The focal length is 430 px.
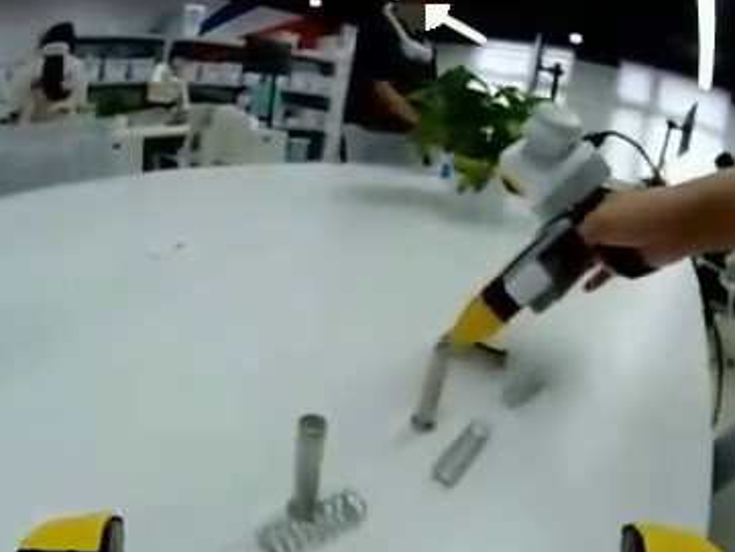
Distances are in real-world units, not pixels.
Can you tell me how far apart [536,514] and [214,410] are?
0.652 feet

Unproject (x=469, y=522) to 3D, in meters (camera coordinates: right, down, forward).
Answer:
(0.051, 0.124, 0.189)

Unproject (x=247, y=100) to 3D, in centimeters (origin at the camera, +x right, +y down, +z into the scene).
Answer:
(-120.0, -177.4, 396.9)

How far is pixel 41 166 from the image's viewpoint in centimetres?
93.6

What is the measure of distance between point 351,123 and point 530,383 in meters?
1.40

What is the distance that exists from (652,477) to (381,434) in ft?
0.63

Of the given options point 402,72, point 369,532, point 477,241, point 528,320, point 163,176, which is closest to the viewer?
point 369,532

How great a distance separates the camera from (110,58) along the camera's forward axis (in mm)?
3664

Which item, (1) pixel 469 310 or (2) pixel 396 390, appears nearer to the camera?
(2) pixel 396 390

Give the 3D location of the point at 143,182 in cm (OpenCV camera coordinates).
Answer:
(-50.5, -22.3, 87.0)

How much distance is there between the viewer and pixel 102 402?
229 mm

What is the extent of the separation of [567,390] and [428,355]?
0.12 meters

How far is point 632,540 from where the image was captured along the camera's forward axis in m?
0.08

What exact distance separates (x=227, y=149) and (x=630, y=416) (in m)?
2.84

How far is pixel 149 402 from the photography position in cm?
23.8

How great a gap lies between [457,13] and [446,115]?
4.74 metres

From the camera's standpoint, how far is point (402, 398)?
0.29m

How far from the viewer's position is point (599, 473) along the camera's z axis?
0.23m

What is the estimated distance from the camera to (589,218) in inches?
10.87

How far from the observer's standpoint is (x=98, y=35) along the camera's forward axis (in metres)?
3.48

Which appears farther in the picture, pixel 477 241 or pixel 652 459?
pixel 477 241

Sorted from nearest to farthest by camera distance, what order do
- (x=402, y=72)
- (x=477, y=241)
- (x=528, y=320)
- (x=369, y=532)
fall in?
(x=369, y=532), (x=528, y=320), (x=477, y=241), (x=402, y=72)

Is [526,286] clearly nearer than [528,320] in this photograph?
Yes
